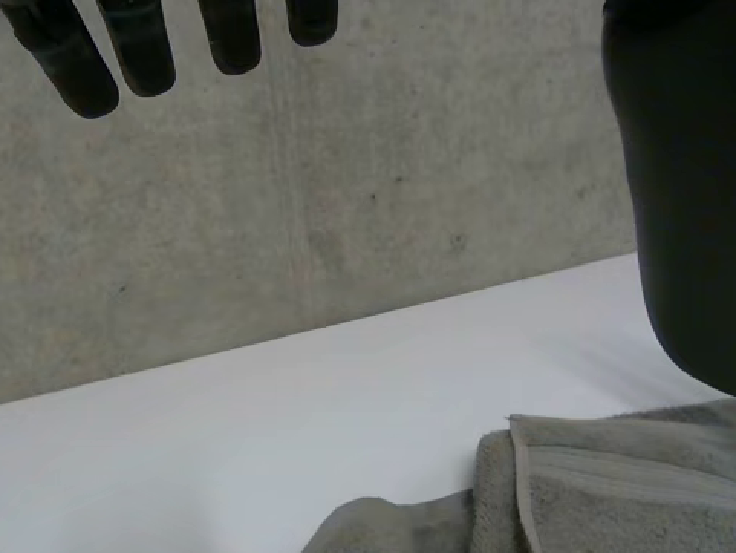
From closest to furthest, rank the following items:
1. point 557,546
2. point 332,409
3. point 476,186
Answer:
point 557,546
point 332,409
point 476,186

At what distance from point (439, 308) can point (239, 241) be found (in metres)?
0.270

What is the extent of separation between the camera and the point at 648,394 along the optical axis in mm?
542

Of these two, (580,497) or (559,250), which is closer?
(580,497)

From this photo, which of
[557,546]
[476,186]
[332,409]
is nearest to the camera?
[557,546]

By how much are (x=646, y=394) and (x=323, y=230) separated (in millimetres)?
382

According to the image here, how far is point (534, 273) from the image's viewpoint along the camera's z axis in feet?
2.829

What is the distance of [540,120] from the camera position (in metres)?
0.800

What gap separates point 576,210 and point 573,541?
1.975 ft

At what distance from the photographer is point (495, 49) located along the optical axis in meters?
0.747

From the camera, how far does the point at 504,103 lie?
772mm

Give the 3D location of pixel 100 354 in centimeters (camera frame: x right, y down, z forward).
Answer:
(-30.3, 8.8, 66.1)

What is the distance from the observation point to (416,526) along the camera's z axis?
1.266 ft

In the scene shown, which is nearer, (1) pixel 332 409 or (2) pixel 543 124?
(1) pixel 332 409

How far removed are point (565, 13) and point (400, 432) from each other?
575mm

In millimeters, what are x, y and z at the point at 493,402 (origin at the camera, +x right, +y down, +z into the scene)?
(114, 114, 560)

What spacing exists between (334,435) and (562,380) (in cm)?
22.2

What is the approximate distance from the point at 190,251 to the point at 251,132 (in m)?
0.151

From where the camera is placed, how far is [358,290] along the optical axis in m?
0.764

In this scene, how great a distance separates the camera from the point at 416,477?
1.543 feet

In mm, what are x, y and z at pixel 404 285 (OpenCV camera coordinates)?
(46, 11, 787)

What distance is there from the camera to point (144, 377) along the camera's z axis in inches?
26.16

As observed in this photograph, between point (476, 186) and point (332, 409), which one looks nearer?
point (332, 409)
